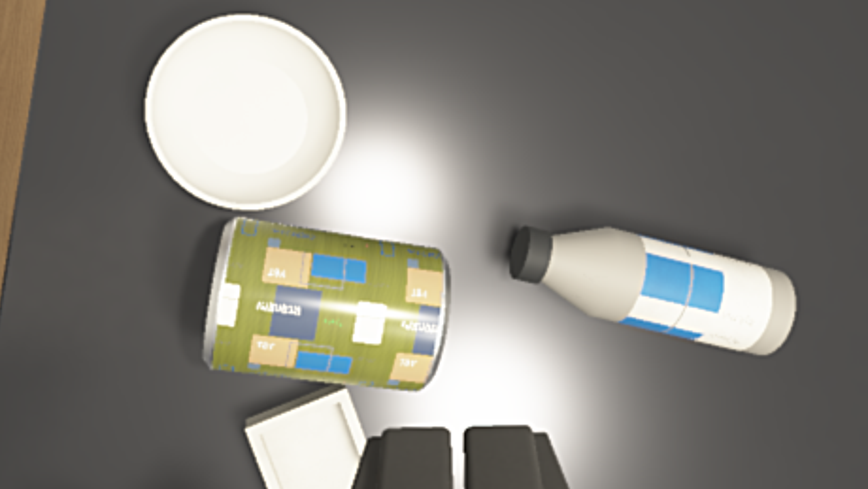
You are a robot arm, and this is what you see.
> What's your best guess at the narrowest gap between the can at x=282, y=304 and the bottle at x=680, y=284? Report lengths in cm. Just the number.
4.2
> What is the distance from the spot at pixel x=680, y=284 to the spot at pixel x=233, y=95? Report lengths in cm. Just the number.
25.7
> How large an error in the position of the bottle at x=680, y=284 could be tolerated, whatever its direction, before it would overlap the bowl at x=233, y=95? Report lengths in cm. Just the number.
10.8
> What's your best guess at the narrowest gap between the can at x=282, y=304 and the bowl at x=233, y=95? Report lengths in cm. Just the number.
0.5
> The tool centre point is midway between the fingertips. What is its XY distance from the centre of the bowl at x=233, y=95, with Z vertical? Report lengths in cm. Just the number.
8.3
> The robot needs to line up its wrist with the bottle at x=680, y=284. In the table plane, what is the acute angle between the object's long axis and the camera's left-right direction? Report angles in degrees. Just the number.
14
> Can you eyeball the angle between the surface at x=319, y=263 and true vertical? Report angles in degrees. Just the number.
52
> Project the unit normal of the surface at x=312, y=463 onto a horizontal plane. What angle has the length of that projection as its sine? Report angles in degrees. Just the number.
0
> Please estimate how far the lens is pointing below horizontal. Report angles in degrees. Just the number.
79
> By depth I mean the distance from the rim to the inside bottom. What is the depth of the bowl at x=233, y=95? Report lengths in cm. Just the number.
2.2
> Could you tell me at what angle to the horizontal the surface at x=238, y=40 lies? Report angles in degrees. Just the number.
47
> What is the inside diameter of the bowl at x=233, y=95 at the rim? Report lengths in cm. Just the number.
9.2
